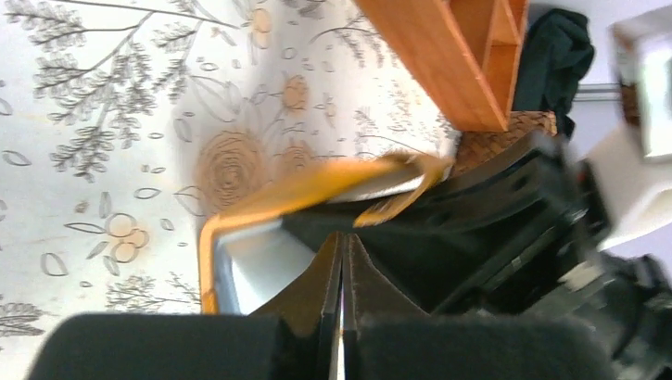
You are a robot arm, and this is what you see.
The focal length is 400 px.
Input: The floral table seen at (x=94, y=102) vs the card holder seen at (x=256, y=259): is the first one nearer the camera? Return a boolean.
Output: True
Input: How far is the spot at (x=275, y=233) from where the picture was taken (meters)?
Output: That's 0.18m.
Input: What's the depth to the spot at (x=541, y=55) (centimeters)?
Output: It's roughly 54cm from the lens.
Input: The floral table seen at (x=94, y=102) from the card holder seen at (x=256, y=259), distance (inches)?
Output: Roughly 4in.
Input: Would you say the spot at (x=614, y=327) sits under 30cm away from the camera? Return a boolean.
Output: True
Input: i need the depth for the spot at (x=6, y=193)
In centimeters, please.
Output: It's about 11cm away.
